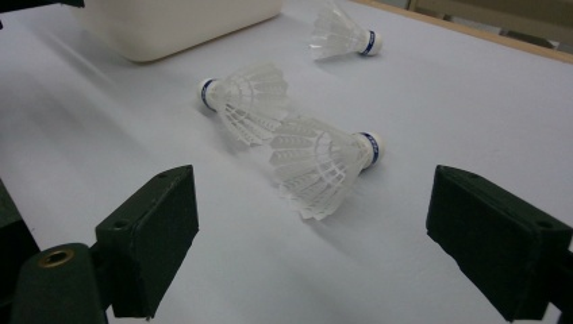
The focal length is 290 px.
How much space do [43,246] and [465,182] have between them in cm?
21.4

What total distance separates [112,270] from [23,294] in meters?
0.015

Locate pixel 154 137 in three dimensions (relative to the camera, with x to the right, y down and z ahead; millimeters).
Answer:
(-108, -20, 240)

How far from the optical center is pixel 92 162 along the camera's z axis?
217 mm

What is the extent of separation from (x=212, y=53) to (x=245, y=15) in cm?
7.6

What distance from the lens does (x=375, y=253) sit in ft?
0.562

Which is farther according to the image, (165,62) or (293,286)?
(165,62)

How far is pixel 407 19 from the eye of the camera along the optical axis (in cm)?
43.6

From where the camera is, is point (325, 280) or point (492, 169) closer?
point (325, 280)

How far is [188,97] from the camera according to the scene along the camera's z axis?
28.1 cm

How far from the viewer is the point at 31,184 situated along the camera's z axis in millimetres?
202

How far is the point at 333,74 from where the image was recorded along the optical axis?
0.316m

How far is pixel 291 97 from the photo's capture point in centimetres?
28.3

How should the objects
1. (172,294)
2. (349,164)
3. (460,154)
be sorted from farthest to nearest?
(460,154) > (349,164) > (172,294)

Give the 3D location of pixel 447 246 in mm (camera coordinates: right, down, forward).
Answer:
(50, 26, 90)

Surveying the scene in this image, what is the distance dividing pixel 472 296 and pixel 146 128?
10.03 inches

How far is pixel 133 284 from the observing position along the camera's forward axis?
0.214 feet

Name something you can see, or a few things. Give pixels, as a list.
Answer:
- shuttlecock [318,162]
